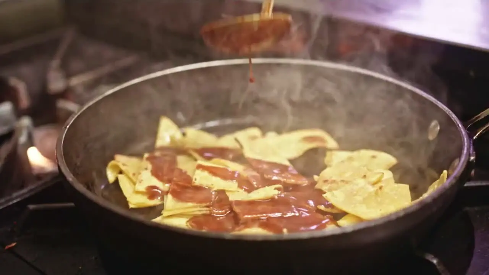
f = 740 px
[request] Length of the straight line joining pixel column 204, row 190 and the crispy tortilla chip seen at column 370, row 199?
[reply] ~127 mm
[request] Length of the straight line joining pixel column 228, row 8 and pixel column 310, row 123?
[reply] ~160 mm
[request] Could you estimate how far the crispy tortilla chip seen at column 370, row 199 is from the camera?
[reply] 542 mm or so.
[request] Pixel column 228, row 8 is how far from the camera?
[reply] Its depth is about 764 mm.
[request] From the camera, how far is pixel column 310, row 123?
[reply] It's roughly 694 mm from the lens.
